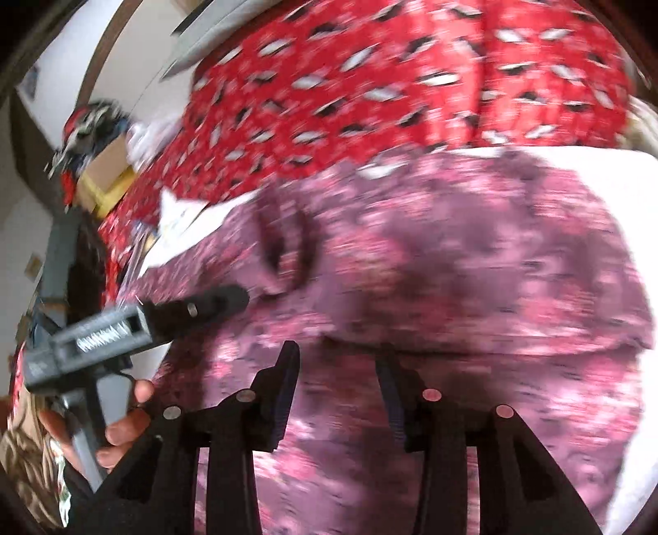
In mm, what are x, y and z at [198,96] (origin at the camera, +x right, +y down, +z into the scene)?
(-250, -341, 325)

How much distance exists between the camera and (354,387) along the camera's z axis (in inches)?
5.70

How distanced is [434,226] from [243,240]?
0.220m

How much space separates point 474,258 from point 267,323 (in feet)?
0.541

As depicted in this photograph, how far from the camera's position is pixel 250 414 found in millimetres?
72

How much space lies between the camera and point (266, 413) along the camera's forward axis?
7.3 cm

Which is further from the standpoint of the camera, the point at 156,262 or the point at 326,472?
the point at 156,262

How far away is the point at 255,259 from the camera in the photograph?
0.261 m

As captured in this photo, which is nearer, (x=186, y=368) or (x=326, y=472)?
(x=326, y=472)

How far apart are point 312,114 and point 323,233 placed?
239 mm

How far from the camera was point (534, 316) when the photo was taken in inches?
4.46

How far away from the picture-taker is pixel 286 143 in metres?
0.390

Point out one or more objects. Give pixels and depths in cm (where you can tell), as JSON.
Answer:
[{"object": "cardboard box", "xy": [111, 169]}, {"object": "red cloth", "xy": [390, 82], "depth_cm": 26.3}]

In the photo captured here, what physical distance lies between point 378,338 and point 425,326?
0.031m

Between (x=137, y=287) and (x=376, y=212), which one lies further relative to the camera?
(x=137, y=287)

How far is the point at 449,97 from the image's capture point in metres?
0.254

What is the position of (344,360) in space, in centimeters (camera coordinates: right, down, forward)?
(0.7, 5.1, 15.8)

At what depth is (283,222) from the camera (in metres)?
0.277
